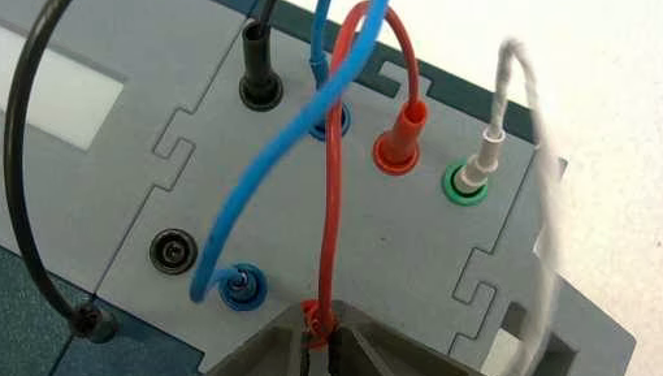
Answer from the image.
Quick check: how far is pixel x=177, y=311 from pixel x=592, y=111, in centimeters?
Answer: Roughly 20.6 centimeters
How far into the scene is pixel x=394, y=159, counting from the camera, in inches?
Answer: Roughly 6.3 inches
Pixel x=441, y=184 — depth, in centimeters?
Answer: Roughly 16.1 centimeters
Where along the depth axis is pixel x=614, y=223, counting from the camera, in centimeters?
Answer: Roughly 24.9 centimeters
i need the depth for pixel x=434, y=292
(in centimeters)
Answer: Roughly 15.4 centimeters
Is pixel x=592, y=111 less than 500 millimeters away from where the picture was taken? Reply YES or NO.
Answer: YES
